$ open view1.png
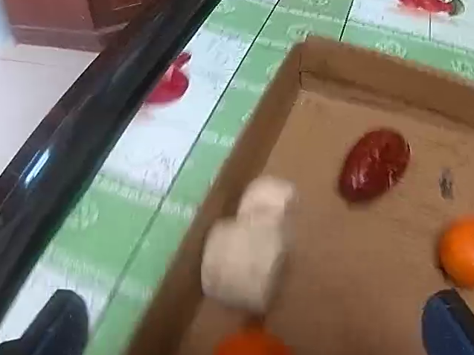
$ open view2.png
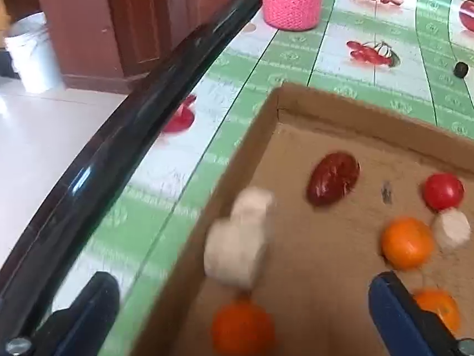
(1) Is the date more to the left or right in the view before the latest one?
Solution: right
